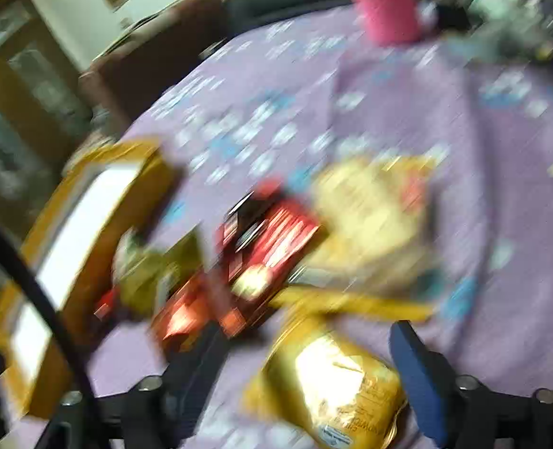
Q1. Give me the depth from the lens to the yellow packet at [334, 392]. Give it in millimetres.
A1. 100

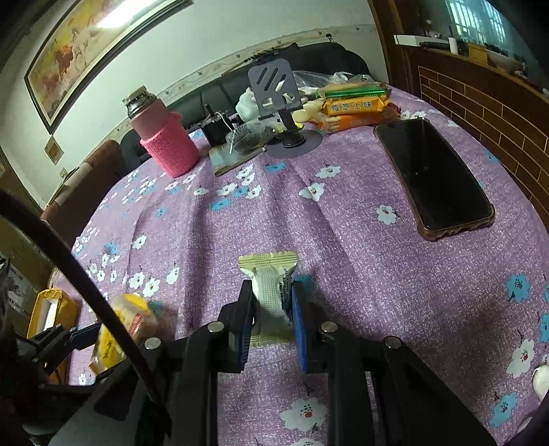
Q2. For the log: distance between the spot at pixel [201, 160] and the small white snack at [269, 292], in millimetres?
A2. 315

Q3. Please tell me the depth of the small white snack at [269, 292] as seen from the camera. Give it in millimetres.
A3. 107

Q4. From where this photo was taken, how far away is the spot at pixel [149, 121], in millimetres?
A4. 263

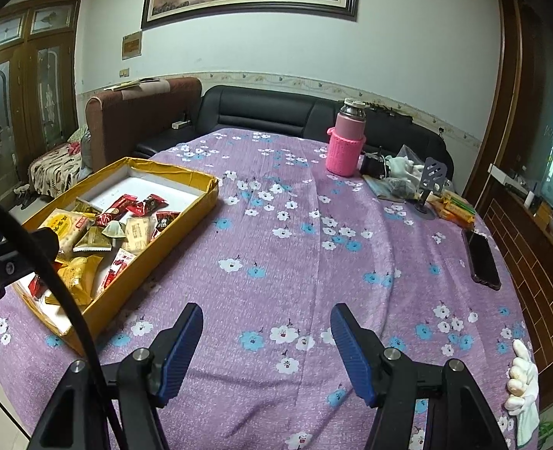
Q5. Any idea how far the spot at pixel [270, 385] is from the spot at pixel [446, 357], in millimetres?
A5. 204

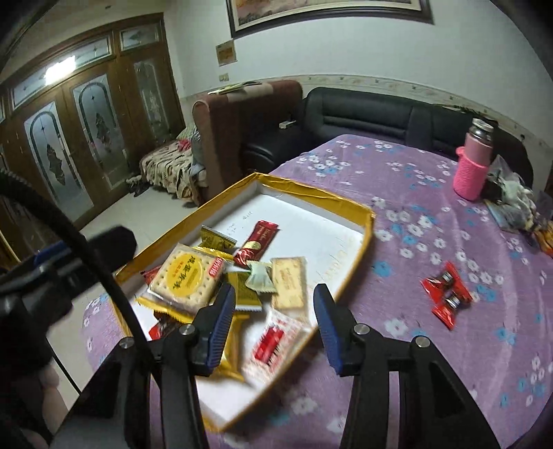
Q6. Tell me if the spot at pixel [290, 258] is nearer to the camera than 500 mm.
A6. yes

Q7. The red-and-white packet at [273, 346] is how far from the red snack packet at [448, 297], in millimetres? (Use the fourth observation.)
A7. 216

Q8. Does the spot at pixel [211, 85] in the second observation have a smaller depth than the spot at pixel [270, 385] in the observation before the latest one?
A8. no

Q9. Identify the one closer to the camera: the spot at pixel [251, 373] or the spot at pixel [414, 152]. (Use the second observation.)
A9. spot at pixel [251, 373]

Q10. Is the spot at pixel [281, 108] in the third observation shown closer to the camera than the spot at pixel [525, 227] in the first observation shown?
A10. no

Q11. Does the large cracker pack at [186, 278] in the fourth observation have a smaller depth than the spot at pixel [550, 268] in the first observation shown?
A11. no

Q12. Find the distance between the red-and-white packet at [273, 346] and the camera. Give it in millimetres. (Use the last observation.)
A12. 180

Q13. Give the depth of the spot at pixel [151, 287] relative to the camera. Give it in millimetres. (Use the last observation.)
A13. 194

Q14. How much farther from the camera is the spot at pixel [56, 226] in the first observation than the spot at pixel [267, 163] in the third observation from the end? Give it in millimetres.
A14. 106

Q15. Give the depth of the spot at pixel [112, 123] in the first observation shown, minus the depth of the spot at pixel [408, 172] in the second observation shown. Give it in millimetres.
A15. 1115

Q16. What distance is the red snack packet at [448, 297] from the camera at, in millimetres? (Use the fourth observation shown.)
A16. 188

